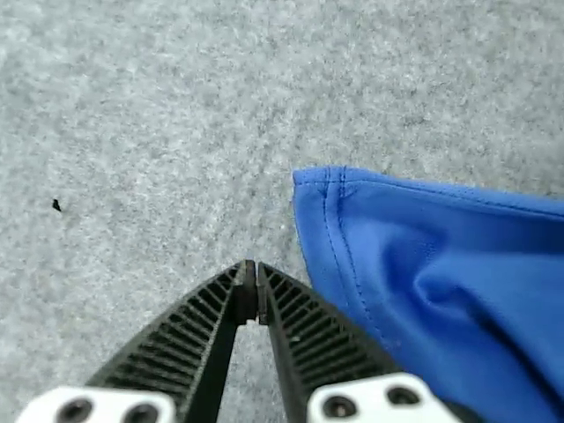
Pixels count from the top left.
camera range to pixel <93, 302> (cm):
16.0
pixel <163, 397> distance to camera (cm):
7.3
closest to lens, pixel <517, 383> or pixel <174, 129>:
pixel <517, 383>
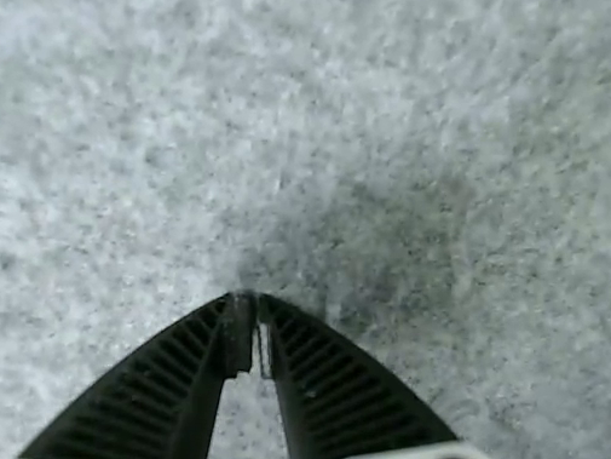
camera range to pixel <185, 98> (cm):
10.1
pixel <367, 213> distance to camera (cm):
11.4
